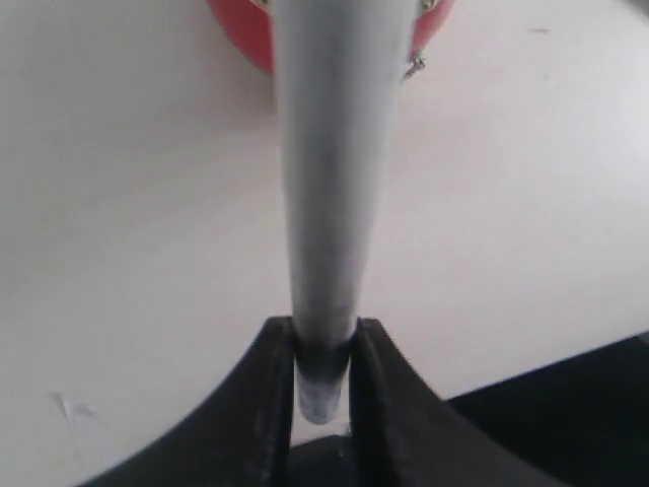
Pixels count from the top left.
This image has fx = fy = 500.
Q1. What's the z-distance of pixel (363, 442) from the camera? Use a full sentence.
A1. Pixel (363, 442) has a depth from the camera of 94 millimeters.

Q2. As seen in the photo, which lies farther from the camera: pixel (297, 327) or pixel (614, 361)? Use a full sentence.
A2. In terms of distance to the camera, between pixel (297, 327) and pixel (614, 361) the larger belongs to pixel (614, 361).

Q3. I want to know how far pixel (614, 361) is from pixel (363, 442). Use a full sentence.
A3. The Euclidean distance from pixel (614, 361) to pixel (363, 442) measures 312 millimeters.

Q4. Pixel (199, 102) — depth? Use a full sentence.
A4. Seen from the camera, pixel (199, 102) lies at a depth of 301 millimeters.

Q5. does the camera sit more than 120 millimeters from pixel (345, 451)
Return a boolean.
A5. True

